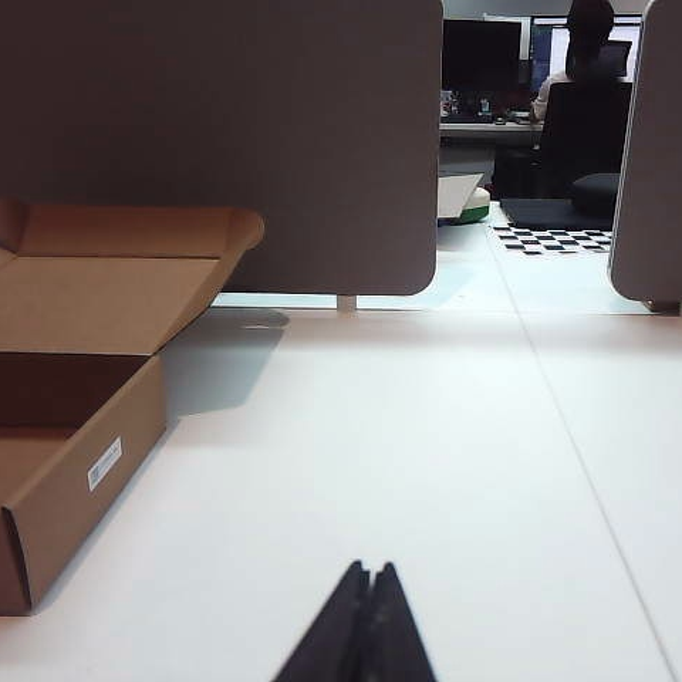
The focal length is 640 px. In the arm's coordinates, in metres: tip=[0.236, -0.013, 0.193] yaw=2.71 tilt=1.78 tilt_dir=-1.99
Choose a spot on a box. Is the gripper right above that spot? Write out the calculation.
Box: pixel (67, 448)
Going straight down, the gripper lands: below the picture
Error right in the picture ≈ -0.190 m
Error up in the picture ≈ 0.228 m
Picture right, in the arm's axes = (cos(yaw), sin(yaw)) = (cos(2.71), sin(2.71)) = (-0.908, 0.418)
Picture up, in the arm's axes = (-sin(yaw), cos(yaw)) = (-0.418, -0.908)
Move = error right × picture right + error up × picture up = -0.190 × (-0.908, 0.418) + 0.228 × (-0.418, -0.908) = (0.077, -0.286) m
New position = tip + move = (0.236, -0.013) + (0.077, -0.286) = (0.313, -0.299) m
Length of the move = √(0.077² + (-0.286)²) = 0.296 m
Lined up (within 0.02 m)? 0.296 ≥ 0.02, so no
